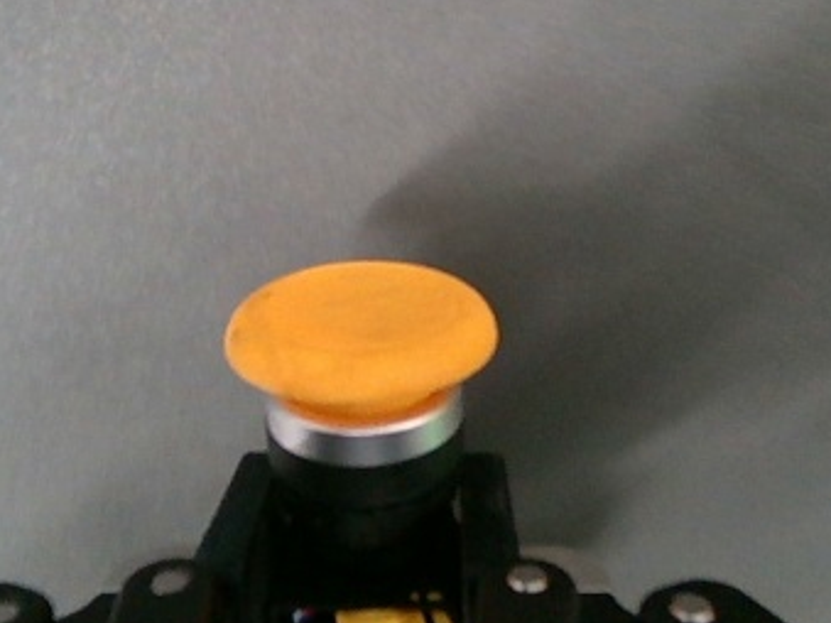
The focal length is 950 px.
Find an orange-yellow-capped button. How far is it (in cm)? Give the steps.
Location: (354, 342)
Endpoints: (226, 342), (496, 342)
Size in the image = 496 - 226 = 270 px
Real size ~ 3.7 cm
Distance = focal length * real size / size in the image = 950 * 3.7 / 270 = 13.0 cm
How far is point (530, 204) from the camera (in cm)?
15.4
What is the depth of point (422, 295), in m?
0.139
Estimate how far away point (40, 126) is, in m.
0.157
